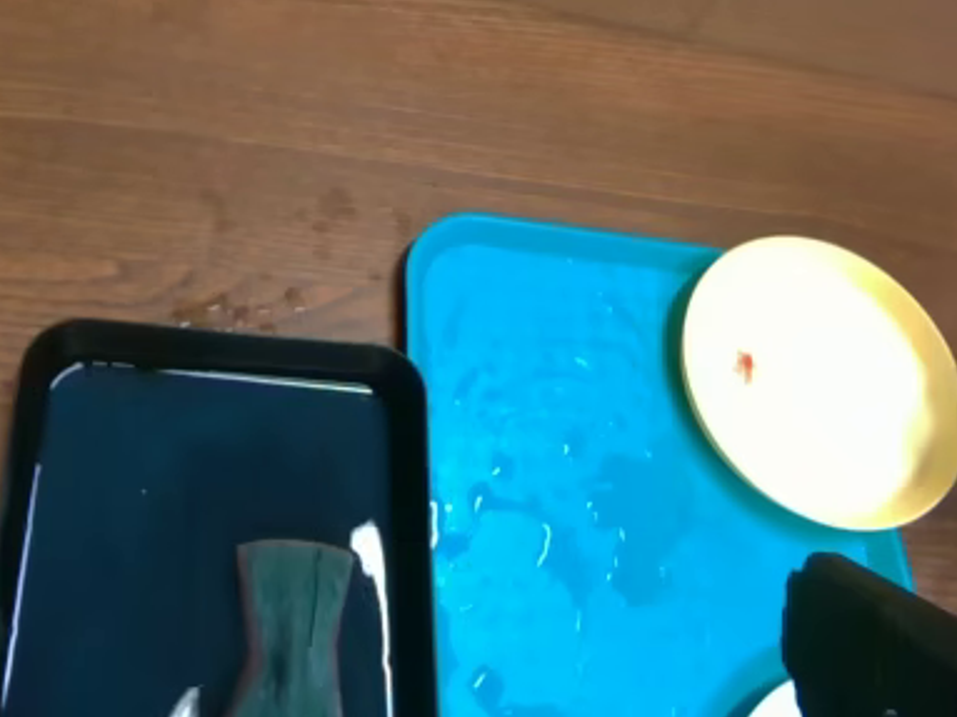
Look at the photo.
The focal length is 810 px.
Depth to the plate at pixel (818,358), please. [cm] Maybe 52.1 cm.
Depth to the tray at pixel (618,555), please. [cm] Maybe 43.2 cm.
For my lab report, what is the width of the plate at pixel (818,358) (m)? 0.191 m or so.
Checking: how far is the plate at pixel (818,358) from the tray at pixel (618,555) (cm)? Close to 20.3 cm.
